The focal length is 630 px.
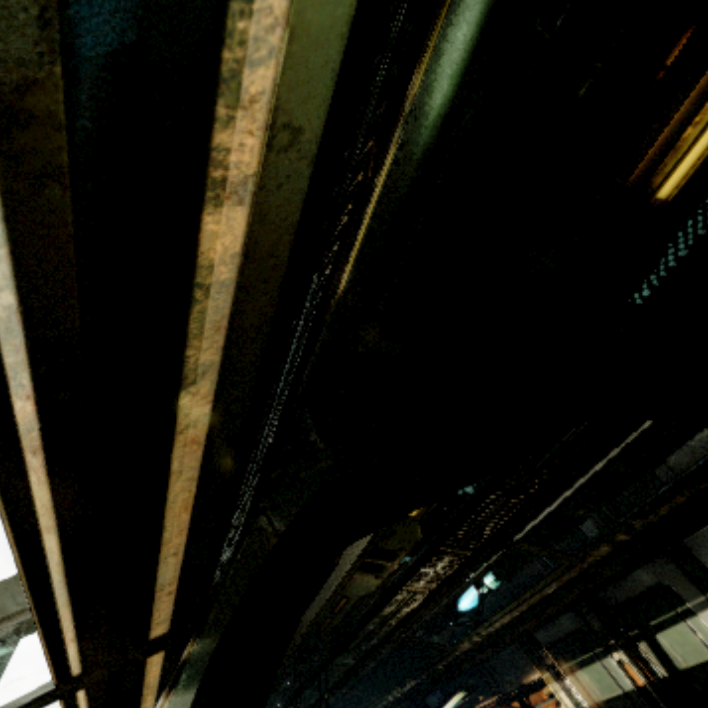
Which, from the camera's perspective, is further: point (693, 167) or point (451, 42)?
point (693, 167)

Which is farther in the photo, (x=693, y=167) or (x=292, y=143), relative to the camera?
(x=693, y=167)

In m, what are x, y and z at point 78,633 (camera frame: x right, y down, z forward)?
(-0.86, 0.87, 1.83)

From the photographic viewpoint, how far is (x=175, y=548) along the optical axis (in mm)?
1765

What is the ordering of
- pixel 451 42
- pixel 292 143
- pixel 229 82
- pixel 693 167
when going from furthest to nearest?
pixel 693 167 → pixel 451 42 → pixel 292 143 → pixel 229 82

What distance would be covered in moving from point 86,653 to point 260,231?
1762 millimetres

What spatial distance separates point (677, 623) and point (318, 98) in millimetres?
9327

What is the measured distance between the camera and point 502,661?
37.1ft

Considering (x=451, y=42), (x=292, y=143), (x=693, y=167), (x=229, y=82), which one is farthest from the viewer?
(x=693, y=167)

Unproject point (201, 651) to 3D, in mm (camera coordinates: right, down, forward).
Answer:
(-580, 1114, 2265)

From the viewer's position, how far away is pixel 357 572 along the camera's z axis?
23.3ft

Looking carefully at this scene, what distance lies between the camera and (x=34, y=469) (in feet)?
3.57

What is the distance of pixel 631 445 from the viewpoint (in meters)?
6.06

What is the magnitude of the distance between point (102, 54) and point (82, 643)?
1893 millimetres

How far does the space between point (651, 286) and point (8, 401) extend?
3.90 metres

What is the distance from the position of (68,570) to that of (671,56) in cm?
290

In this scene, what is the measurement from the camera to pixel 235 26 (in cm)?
71

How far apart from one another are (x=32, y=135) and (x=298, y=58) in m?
0.33

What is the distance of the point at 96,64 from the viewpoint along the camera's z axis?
2.12 ft

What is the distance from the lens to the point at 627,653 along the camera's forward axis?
8.93 m

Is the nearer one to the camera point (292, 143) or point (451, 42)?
point (292, 143)

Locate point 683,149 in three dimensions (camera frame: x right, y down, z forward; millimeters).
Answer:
(1543, -969, 3329)

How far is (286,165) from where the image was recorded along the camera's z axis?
3.01 ft
